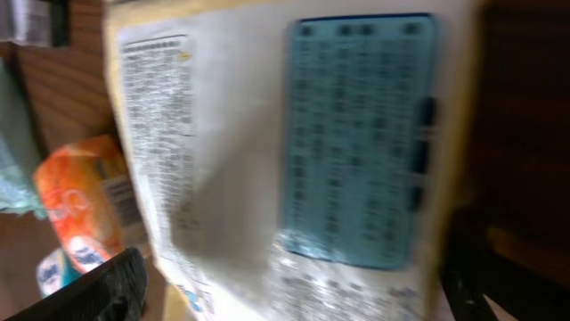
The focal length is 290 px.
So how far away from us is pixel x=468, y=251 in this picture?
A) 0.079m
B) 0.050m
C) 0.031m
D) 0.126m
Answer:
A) 0.079m
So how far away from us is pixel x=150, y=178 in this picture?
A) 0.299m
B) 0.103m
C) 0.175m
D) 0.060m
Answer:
B) 0.103m
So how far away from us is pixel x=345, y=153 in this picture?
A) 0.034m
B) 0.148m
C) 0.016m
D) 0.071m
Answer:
D) 0.071m
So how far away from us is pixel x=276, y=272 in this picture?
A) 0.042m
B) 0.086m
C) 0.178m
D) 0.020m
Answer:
B) 0.086m
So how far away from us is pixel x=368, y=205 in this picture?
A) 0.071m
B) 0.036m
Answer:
A) 0.071m
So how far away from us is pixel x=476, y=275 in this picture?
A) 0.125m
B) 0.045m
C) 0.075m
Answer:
C) 0.075m
